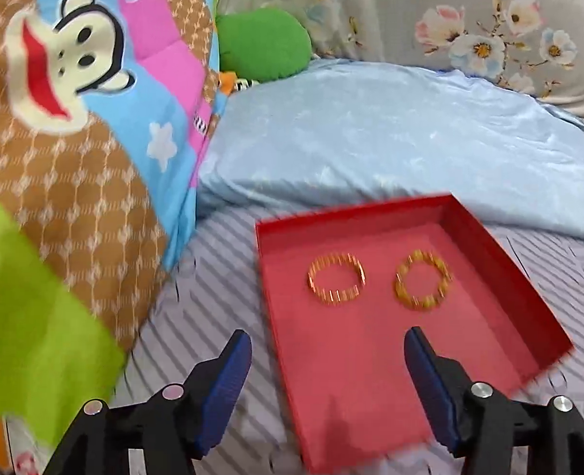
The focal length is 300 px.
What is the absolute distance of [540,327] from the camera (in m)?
0.196

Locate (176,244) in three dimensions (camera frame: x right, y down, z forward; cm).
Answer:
(-15.3, 0.8, 37.1)

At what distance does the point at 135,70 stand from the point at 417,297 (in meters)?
0.447

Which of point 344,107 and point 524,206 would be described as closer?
point 524,206

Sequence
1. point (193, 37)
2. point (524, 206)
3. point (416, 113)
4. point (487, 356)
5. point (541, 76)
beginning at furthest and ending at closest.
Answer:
point (541, 76) > point (416, 113) > point (193, 37) > point (524, 206) > point (487, 356)

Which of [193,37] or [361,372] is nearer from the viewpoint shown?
[361,372]

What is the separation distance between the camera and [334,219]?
12.62 inches

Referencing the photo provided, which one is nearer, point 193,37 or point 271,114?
point 193,37

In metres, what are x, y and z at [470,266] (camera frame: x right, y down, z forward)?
(0.204, 0.032, 0.296)

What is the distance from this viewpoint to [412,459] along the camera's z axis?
16.3 cm

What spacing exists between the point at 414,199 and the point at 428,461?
27.4 centimetres

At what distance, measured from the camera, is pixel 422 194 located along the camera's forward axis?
0.355m

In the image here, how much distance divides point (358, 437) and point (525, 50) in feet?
4.090

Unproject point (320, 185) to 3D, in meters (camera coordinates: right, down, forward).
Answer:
(0.037, -0.068, 0.380)

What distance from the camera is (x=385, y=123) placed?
51.8 centimetres

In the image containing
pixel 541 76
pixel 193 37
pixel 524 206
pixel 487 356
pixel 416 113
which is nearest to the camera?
pixel 487 356

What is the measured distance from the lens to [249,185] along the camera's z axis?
40.1 centimetres

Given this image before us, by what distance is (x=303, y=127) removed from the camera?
50.9cm

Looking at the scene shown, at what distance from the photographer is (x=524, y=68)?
2.368 ft

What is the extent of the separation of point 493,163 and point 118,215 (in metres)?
0.548

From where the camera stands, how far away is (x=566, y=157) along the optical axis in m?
0.472

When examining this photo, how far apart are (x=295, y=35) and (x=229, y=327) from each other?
3.092 feet

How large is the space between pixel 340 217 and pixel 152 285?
0.731ft
